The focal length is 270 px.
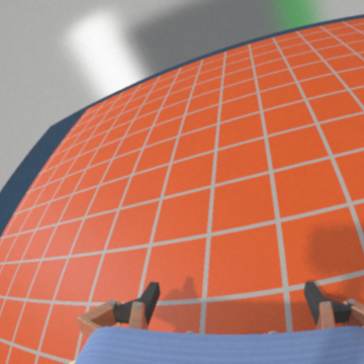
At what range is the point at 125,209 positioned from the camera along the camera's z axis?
310 mm

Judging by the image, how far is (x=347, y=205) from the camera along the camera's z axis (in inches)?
7.12

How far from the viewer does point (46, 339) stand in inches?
8.78

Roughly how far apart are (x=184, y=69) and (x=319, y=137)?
458mm

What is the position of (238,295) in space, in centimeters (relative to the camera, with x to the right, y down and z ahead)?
(3.7, 7.9, 17.6)

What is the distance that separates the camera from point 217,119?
0.367m

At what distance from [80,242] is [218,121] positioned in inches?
9.31

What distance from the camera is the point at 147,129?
0.443 meters

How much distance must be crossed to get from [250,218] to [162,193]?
113mm

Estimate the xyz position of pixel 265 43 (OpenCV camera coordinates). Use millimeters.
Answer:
(178, -317, 542)

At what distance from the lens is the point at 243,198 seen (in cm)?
23.9

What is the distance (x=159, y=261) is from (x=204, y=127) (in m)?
0.199

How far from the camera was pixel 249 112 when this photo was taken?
0.342 meters

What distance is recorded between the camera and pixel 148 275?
0.226m

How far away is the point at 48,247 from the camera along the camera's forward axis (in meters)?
0.336

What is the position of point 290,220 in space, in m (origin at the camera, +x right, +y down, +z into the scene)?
(0.084, 0.031, 0.198)
